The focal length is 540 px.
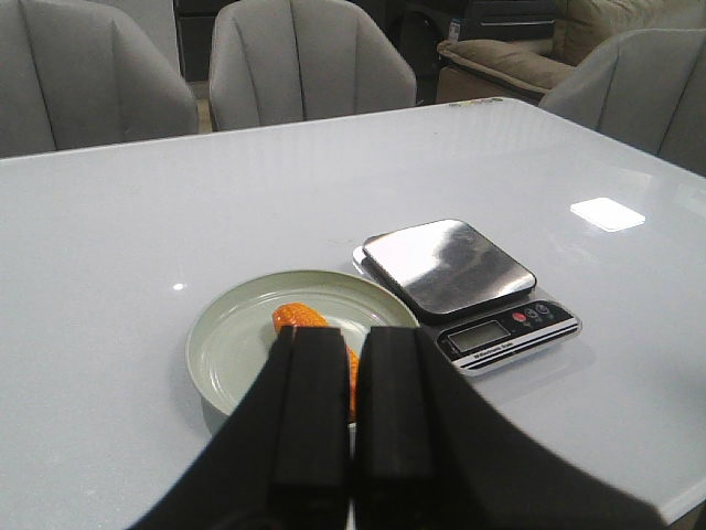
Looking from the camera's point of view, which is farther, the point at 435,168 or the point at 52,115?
the point at 52,115

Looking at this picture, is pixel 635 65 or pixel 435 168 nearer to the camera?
pixel 435 168

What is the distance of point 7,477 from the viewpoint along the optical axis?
1.205 ft

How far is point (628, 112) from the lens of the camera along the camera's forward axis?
3.770ft

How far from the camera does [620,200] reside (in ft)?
2.550

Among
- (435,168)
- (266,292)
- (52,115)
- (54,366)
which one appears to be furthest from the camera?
(52,115)

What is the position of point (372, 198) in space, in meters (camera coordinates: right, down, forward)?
(0.025, -0.058, 0.744)

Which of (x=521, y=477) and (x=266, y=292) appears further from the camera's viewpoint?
(x=266, y=292)

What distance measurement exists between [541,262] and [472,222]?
10.8 cm

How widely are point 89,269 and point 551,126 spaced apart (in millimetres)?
839

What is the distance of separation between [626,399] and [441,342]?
0.159 m

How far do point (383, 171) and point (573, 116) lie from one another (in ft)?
1.763

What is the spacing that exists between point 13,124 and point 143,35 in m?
0.292

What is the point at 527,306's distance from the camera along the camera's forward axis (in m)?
0.519

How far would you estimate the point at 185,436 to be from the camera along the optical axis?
1.316 ft

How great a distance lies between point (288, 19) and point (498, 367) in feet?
3.350

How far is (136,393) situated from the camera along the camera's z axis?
433mm

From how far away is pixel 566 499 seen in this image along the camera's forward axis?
0.062m

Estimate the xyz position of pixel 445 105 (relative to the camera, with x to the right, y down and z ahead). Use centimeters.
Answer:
(18.8, -27.8, 111.6)

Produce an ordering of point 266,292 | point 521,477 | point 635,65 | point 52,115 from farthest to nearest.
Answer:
1. point 635,65
2. point 52,115
3. point 266,292
4. point 521,477

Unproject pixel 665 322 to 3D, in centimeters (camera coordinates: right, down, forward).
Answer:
(31.2, 8.3, 54.6)

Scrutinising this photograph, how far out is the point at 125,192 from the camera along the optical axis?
720mm

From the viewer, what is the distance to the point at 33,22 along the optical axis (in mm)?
1002
